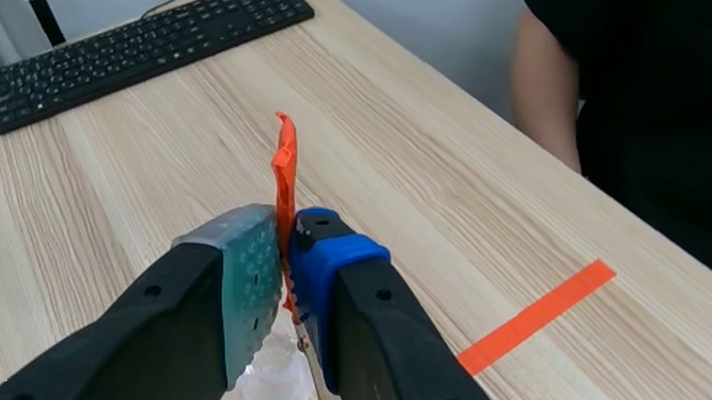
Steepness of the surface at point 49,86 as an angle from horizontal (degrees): 3
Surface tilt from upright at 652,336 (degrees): 90
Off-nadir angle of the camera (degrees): 41
